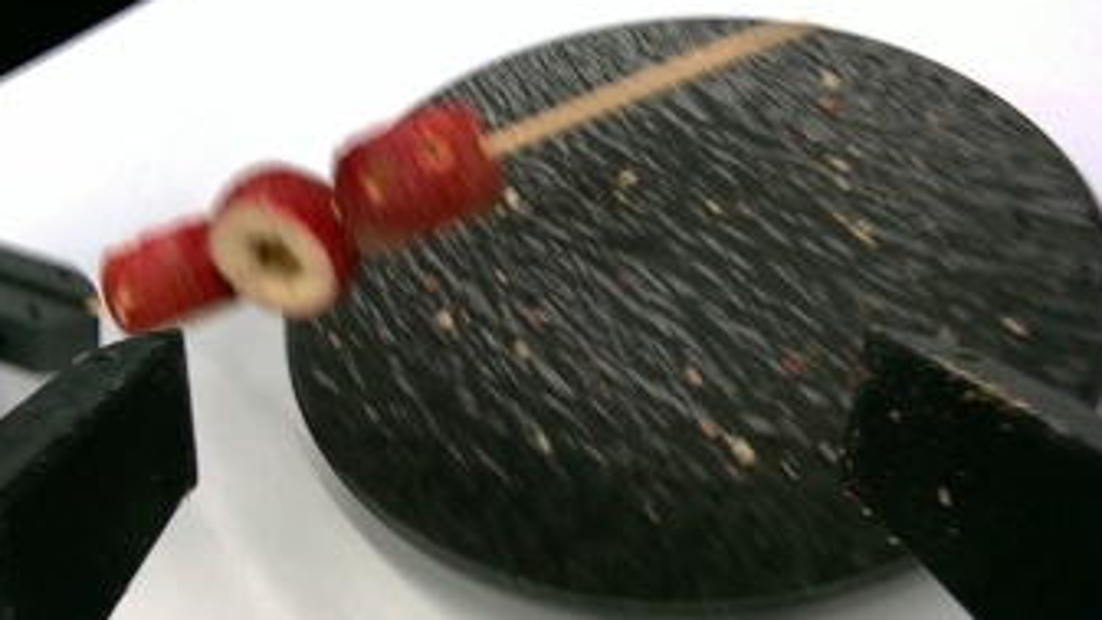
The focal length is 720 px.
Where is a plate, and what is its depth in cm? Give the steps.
Position in the image: (811, 306)
Endpoints: (363, 501), (1094, 202)
Size in the image = sqrt((1094 - 363)**2 + (501 - 202)**2) = 790 px
Physical size ~ 18.5 cm
Depth = focal length * physical size / size in the image = 720 * 18.5 / 790 = 16.9 cm
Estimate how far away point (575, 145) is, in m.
0.242
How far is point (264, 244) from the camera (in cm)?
13.2
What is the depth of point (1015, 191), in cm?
17.6
